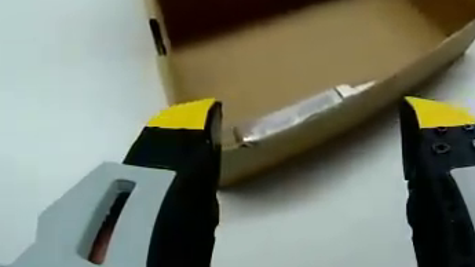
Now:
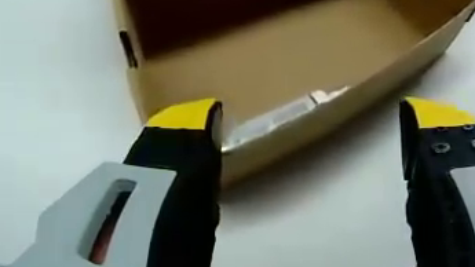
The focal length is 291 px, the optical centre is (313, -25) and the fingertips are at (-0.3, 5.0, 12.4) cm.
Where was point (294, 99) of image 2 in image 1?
[319, 93]
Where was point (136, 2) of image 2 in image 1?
out of view
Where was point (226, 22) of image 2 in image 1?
[251, 15]
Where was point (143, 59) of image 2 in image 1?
[171, 48]
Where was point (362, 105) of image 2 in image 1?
[385, 101]
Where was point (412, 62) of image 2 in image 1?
[432, 62]
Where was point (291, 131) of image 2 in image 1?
[319, 123]
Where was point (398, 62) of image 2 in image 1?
[418, 62]
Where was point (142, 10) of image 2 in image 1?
out of view
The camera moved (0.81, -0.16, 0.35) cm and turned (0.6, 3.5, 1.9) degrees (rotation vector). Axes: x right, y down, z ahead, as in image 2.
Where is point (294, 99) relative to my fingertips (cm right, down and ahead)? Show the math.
Match in image 1: (319, 93)
Lens distortion: small
Corrected for the turn = (319, 93) rotated by (-0.6, -3.5, -1.9) degrees = (305, 97)
Parallax in x = 305 - 294 = 11 px
Pixels from centre = 305 - 313 = -8 px
Depth = (focal length * move right - pixels from centre * move ahead) / parallax = (291 * 0.81 - (-8) * 0.35) / 11 = (235.71 - (-2.8)) / 11 = 238.51 / 11 = 21.7 cm
Right of the camera ~ -1.5 cm
Down from the camera ~ 9.9 cm
From the fingertips = (right, down, depth) - fingertips = (-1.5, 9.9, 21.7) - (-0.3, 5.0, 12.4) = (-1.2, 4.9, 9.3) cm
Between the fingers? no
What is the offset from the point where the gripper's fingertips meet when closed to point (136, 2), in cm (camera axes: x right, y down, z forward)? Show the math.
Match in image 1: out of view, so can't triangulate
Depth by eye ~ 20.3 cm
Right of the camera ~ -14.2 cm
Down from the camera ~ 2.1 cm
From the fingertips = (right, down, depth) - fingertips = (-14.2, 2.1, 20.3) - (-0.3, 5.0, 12.4) = (-13.9, -2.9, 7.9) cm
Between the fingers? no
